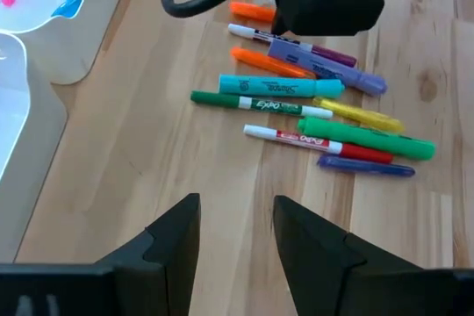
In its own frame, the gripper should go toward the orange marker @ (247, 56) by 0.9 inches right and 2.2 inches up.
In gripper coordinates, the offset from the fingertips to the yellow marker @ (373, 118) is 5.5 inches right, 0.0 inches up and 6.7 inches forward.
Along the gripper's pointing direction, the red marker @ (348, 150) lies ahead of the fingertips by 5.9 inches.
As shown by the wrist cam, the gripper reaches the blue marker @ (236, 84) in aim by moving up.
The forward distance from the fingertips along the approach axis to the orange marker @ (247, 56) is 8.4 inches.
Depth-wise, along the approach, the blue marker @ (236, 84) lies in front of the fingers by 7.3 inches.
In the left-right direction, the red marker @ (348, 150) is displaced from the claw by 4.3 inches right.
